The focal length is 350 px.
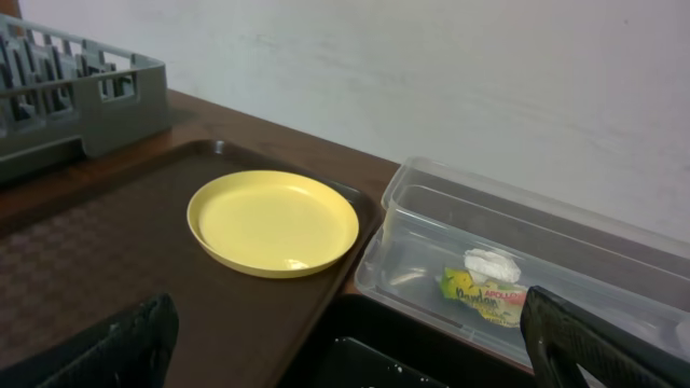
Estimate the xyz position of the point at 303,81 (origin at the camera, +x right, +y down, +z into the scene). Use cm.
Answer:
(-6.8, -19.7, 62.0)

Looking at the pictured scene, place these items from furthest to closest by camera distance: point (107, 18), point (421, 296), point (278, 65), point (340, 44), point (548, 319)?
point (107, 18) > point (278, 65) > point (340, 44) > point (421, 296) > point (548, 319)

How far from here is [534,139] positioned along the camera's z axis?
1.727 ft

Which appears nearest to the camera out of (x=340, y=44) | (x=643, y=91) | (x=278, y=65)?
(x=643, y=91)

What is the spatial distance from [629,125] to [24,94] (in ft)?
2.409

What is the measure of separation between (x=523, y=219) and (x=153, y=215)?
39.4 cm

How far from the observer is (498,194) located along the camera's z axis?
1.181 feet

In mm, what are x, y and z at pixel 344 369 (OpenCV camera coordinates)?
(2, 133, 262)

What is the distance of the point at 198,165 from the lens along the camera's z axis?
480 millimetres

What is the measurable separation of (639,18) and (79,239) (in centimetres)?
67.8

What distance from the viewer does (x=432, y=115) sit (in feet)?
1.854

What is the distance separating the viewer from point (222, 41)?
2.112ft

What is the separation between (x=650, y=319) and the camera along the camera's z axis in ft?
1.162

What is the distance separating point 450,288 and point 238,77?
539 millimetres

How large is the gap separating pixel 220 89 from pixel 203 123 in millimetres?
111

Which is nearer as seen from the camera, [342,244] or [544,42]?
[342,244]

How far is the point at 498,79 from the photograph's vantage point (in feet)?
1.681

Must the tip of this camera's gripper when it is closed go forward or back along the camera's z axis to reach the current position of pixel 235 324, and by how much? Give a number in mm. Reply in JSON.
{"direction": "forward", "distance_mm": 183}

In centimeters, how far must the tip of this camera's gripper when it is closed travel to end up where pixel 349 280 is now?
25.3

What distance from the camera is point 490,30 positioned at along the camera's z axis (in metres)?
0.492

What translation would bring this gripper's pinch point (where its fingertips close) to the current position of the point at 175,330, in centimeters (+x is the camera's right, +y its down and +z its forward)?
(-4.7, 0.4, 0.3)

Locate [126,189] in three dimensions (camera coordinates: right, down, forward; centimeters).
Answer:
(-25.0, -0.4, 40.4)

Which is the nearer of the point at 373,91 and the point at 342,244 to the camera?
the point at 342,244

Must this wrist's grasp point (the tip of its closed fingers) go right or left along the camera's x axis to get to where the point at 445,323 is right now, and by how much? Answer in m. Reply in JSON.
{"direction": "right", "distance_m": 0.094}

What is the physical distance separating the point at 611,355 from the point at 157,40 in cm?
82.5

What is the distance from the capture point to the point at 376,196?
19.78 inches
